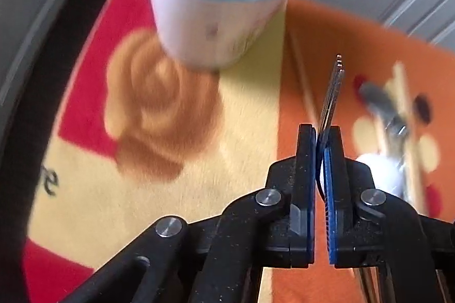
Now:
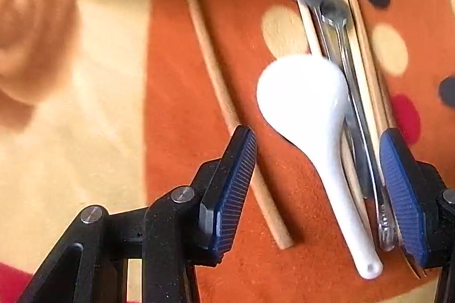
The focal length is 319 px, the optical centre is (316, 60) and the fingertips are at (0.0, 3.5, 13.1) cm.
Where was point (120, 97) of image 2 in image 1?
[258, 169]
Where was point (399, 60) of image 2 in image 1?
[434, 161]
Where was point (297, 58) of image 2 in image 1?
[371, 155]
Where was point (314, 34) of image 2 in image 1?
[383, 140]
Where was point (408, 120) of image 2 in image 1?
[436, 205]
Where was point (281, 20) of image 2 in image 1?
[364, 127]
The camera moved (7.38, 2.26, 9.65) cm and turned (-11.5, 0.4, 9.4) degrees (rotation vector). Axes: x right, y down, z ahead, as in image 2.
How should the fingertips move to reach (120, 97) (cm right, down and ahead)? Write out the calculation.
In image 1: (258, 169)
Lens distortion: too large to triangulate
Depth ≈ 15.4 cm
Right of the camera ≈ -11.0 cm
Down from the camera ≈ 2.1 cm
From the fingertips = (right, down, depth) - fingertips = (-11.0, 2.1, 15.4) - (0.0, 3.5, 13.1) = (-11.0, -1.4, 2.3) cm
Between the fingers? no
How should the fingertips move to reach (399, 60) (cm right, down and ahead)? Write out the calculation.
In image 1: (434, 161)
Lens distortion: too large to triangulate
Depth ≈ 23.3 cm
Right of the camera = (x - centre x) × depth / focal length = (399 - 316) × 23.3 / 319 = 6.1 cm
Down from the camera = (y - centre y) × depth / focal length = (60 - 60) × 23.3 / 319 = 0.0 cm
From the fingertips = (right, down, depth) - fingertips = (6.1, 0.0, 23.3) - (0.0, 3.5, 13.1) = (6.1, -3.5, 10.2) cm
Between the fingers? no
